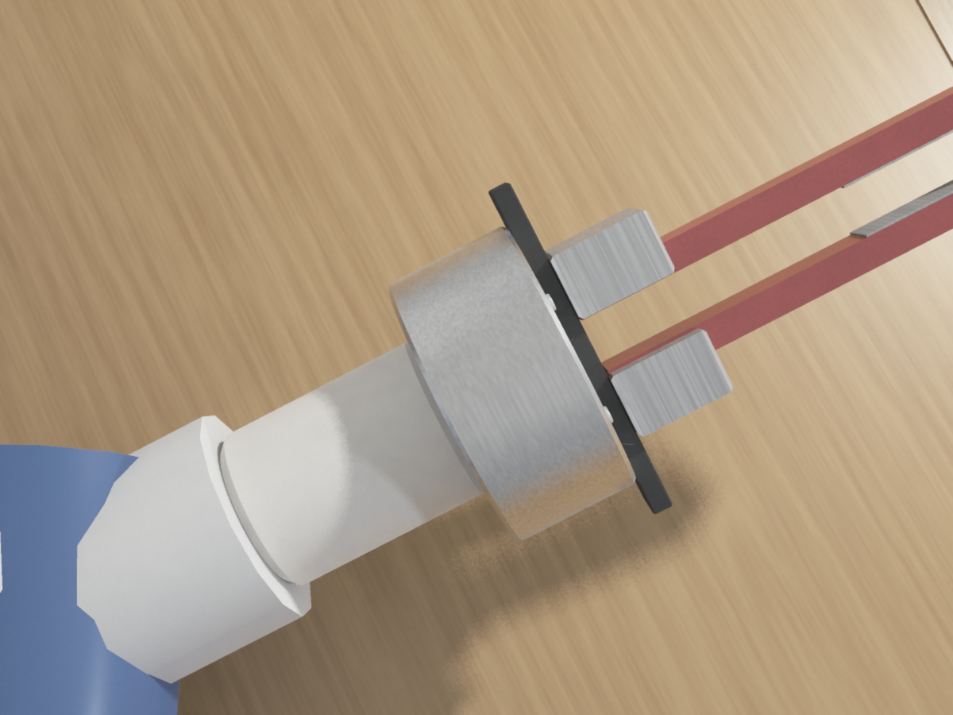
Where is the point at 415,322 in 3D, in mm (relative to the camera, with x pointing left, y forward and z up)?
(15, 332, 9)

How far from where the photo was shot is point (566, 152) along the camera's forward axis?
1.563 ft

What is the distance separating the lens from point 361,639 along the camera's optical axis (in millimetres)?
431

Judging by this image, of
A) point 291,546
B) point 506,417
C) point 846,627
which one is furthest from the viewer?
point 846,627

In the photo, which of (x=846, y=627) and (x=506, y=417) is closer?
(x=506, y=417)

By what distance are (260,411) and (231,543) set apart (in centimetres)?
12.1

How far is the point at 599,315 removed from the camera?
46.0 cm

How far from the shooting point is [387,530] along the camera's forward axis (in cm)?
35.1

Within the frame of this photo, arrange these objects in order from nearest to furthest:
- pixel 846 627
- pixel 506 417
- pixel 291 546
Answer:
pixel 506 417, pixel 291 546, pixel 846 627

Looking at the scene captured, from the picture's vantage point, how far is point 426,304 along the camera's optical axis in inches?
13.18

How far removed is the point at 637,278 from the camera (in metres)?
0.346

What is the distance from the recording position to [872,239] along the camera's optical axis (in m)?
0.353

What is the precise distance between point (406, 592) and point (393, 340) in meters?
0.088

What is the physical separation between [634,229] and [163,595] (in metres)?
0.155

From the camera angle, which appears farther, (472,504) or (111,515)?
(472,504)

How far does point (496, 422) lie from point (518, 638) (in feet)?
0.435

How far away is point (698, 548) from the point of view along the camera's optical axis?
43.8 cm

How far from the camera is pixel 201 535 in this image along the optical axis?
0.334m

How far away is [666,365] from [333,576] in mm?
149

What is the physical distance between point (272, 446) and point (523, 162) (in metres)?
0.176

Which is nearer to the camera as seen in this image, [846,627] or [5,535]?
[5,535]

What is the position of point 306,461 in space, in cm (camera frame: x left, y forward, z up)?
(4.4, 34.2, -2.7)

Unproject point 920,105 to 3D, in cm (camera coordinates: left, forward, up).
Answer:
(-12.2, 35.7, 6.9)
